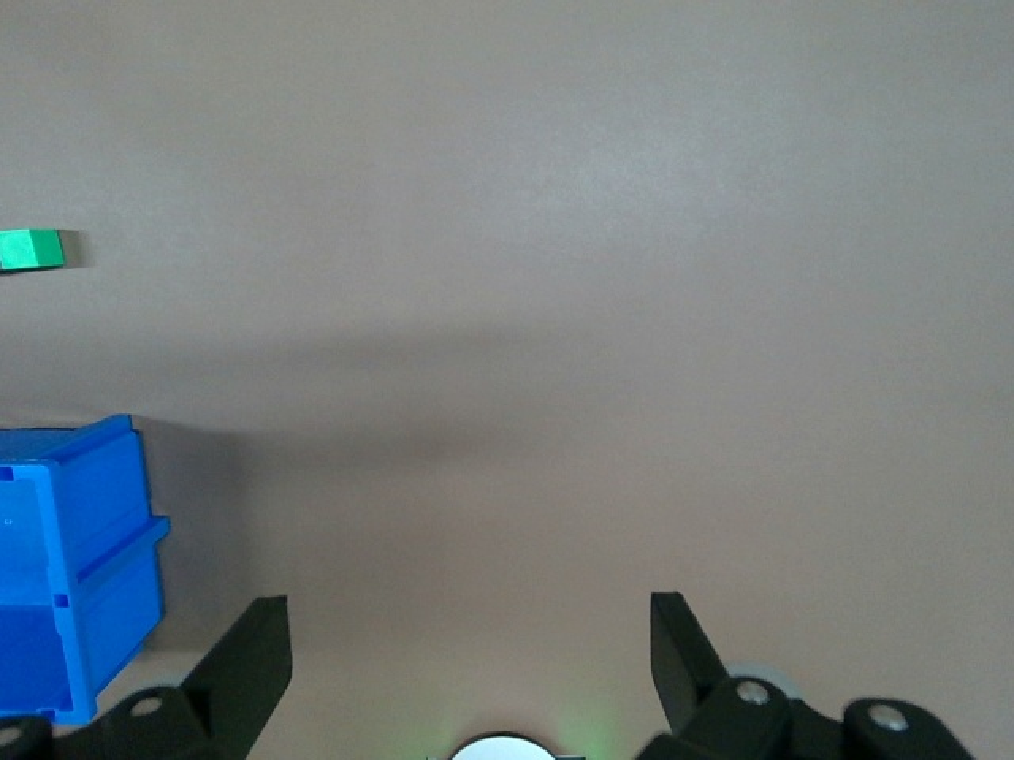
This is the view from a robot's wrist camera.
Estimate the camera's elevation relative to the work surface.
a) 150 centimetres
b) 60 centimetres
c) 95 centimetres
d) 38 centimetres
b
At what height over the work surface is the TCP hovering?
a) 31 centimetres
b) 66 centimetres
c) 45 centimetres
c
